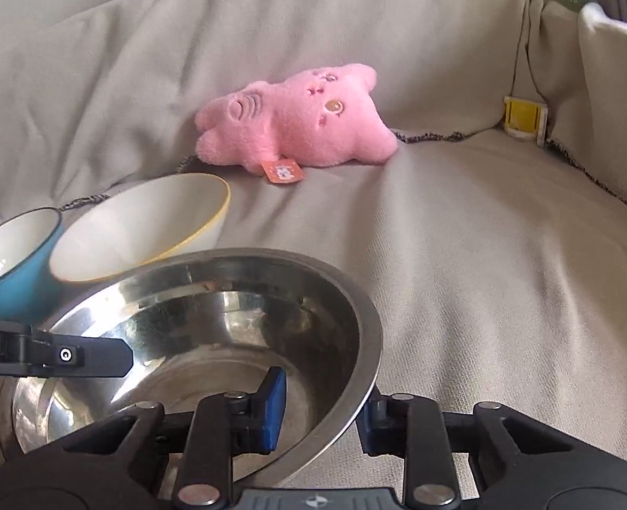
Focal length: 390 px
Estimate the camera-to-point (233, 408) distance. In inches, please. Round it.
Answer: 3 inches
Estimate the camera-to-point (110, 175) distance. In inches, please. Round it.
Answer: 20 inches
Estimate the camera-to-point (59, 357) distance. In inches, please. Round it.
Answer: 5 inches
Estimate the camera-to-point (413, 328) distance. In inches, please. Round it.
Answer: 10 inches
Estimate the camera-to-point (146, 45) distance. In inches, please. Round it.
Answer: 18 inches
